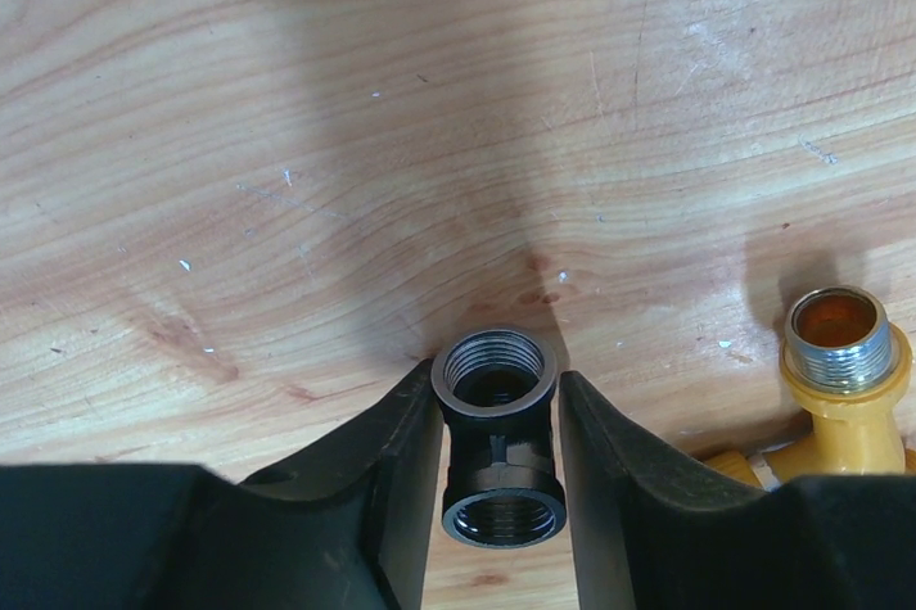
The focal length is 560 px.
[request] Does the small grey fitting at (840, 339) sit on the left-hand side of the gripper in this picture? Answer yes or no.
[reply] no
